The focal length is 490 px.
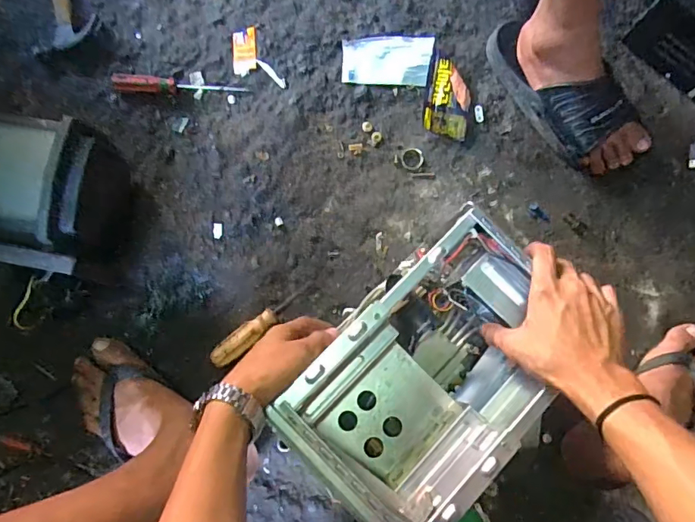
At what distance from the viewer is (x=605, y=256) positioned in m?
0.668

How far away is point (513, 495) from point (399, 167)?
450 millimetres

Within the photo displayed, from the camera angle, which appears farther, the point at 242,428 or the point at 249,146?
the point at 249,146

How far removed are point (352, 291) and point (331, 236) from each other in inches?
3.24

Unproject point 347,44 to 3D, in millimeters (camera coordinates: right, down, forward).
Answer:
(0, -316, 709)

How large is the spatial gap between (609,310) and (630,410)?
10.6cm

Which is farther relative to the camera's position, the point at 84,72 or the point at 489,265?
the point at 84,72

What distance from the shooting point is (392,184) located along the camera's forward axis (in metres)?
0.676

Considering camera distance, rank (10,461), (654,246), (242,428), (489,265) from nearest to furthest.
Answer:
(242,428) < (489,265) < (10,461) < (654,246)

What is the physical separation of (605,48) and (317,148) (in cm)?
44.6

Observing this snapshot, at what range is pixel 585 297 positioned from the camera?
435 millimetres

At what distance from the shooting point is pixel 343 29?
2.376 feet

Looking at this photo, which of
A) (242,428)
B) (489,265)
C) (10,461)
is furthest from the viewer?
(10,461)

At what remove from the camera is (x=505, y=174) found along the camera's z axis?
0.681m

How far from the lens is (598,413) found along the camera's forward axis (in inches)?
14.52

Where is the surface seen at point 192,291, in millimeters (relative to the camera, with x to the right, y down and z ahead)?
(-205, 41, 644)

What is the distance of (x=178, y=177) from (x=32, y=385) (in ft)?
1.051

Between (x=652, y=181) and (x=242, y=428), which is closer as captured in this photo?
(x=242, y=428)

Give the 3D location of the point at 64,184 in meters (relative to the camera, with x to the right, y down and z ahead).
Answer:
(-0.297, -0.080, 0.510)

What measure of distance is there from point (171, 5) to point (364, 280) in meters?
0.506

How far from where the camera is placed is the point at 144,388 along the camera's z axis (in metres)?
0.562

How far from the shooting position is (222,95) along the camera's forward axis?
70.1 centimetres

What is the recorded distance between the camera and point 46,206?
20.04 inches
